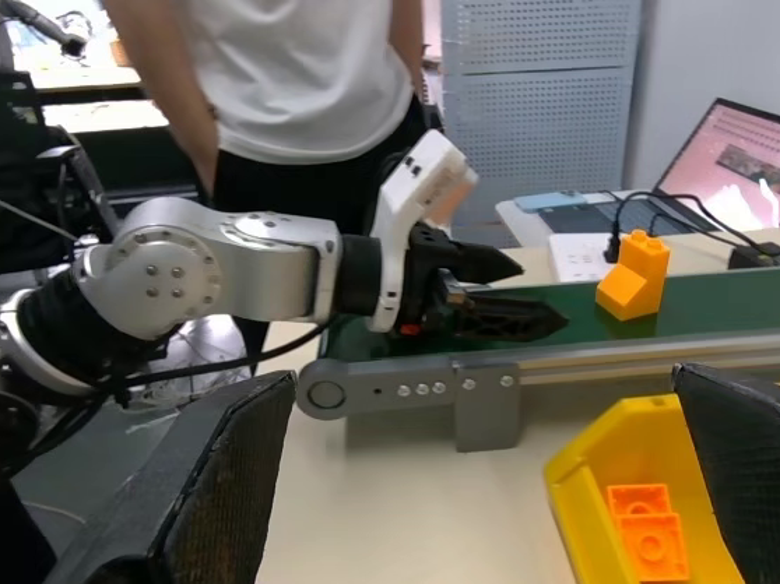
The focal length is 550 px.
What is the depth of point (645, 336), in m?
0.344
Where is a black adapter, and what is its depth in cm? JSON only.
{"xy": [747, 257], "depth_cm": 56.3}
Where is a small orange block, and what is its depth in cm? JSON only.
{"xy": [653, 537], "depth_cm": 26.7}
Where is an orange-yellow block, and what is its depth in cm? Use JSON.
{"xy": [631, 289], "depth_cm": 35.5}
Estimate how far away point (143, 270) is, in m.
0.272
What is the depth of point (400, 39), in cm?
84.4
